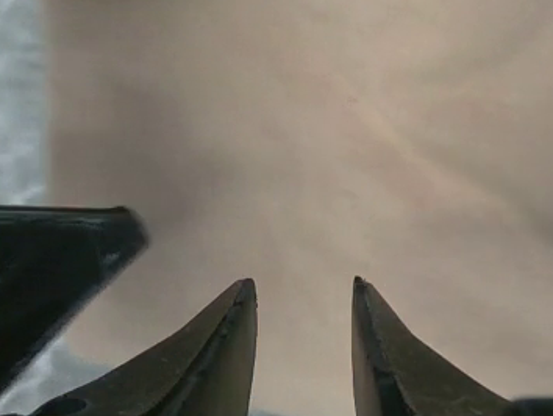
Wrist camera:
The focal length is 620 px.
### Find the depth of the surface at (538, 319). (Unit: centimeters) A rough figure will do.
Roughly 20 cm from the viewpoint.

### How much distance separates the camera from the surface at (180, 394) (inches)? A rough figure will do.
Maybe 3 in.

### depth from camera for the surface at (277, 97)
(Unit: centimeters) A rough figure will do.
Depth: 22 cm.

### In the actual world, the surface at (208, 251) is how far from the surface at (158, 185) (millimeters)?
Just about 32 mm.

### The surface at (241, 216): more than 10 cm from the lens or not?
yes

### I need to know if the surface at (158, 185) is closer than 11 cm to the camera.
no

